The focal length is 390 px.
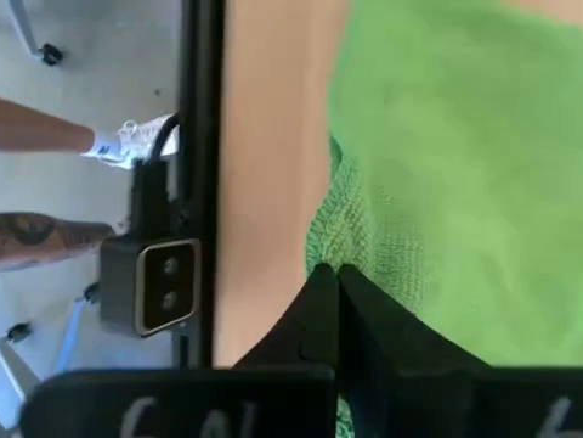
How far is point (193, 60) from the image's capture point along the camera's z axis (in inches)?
8.81

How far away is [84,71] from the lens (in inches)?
49.31

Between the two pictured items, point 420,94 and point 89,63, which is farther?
point 89,63

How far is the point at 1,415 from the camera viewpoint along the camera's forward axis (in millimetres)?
1447

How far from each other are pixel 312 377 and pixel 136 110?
1.286 meters

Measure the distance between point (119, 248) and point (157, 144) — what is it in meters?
0.060

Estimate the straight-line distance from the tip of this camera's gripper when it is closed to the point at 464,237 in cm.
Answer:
9.2

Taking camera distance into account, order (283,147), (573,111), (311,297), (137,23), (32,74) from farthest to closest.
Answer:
(32,74), (137,23), (283,147), (573,111), (311,297)

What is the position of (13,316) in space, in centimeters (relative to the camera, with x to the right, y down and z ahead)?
(-96.9, 34.2, 140.0)

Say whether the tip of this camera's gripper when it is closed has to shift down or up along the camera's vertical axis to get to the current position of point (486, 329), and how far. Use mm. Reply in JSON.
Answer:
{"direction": "down", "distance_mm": 32}

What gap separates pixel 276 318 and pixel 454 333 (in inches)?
3.73

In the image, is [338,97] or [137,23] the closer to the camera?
[338,97]

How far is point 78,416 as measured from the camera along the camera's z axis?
1.40 inches

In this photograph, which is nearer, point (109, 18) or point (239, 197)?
point (239, 197)

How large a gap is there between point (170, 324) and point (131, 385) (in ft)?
0.593

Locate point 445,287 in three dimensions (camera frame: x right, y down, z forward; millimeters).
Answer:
(68, 30, 173)

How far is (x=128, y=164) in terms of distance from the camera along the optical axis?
113.3cm

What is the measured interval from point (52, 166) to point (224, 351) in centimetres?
130.9

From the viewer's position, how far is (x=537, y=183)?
16.9 centimetres

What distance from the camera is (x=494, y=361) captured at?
7.04 inches

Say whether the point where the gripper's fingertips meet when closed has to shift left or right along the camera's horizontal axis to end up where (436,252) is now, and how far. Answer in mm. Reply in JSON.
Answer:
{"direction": "right", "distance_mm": 50}

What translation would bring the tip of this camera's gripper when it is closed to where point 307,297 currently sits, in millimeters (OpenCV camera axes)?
(-10, -2, -27)

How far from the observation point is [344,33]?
0.635 feet

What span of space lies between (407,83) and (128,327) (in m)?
0.172

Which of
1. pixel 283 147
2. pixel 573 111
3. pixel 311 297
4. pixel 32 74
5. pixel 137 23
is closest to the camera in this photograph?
pixel 311 297

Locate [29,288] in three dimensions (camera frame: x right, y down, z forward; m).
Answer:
(-0.893, 0.239, 1.367)

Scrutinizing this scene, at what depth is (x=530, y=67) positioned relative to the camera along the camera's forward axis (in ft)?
0.544
